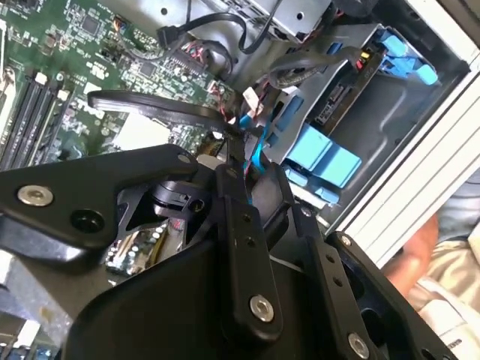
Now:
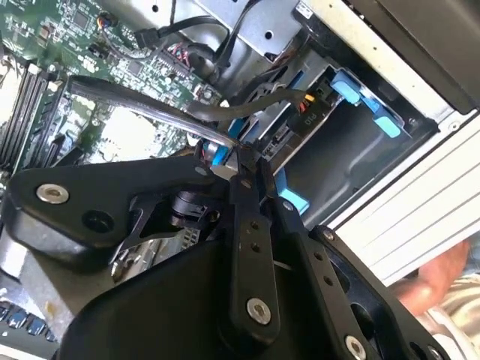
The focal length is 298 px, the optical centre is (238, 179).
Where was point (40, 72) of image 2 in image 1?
[46, 82]
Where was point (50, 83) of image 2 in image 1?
[60, 92]
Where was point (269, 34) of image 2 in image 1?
[300, 15]
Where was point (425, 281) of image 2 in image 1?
[412, 254]
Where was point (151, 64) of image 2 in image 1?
[163, 64]
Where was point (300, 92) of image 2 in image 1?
[357, 50]
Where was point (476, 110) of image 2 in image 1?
out of view
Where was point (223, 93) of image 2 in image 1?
[234, 88]
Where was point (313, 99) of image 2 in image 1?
[368, 56]
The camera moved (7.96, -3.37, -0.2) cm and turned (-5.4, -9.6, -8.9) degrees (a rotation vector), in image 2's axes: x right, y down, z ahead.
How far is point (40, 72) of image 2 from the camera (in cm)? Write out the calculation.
Same point in image 1: (46, 82)
Lens distortion: small
Corrected for the turn = (46, 82) rotated by (5.4, 9.6, 8.9) degrees = (122, 36)
Disparity in x = 122 − 40 = 82 px
Pixels from centre = 122 − 238 = -116 px
Depth = (focal length × move right − pixels from centre × move ahead) / disparity = (298 × 7.96 − (-116) × (-0.2)) / 82 = (2372.08 − 23.2) / 82 = 2348.88 / 82 = 28.6 cm
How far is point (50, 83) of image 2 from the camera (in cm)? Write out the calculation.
Same point in image 1: (60, 92)
Lens distortion: small
Corrected for the turn = (60, 92) rotated by (5.4, 9.6, 8.9) degrees = (134, 47)
Disparity in x = 134 − 50 = 84 px
Pixels from centre = 134 − 238 = -104 px
Depth = (focal length × move right − pixels from centre × move ahead) / disparity = (298 × 7.96 − (-104) × (-0.2)) / 84 = (2372.08 − 20.8) / 84 = 2351.28 / 84 = 28.0 cm
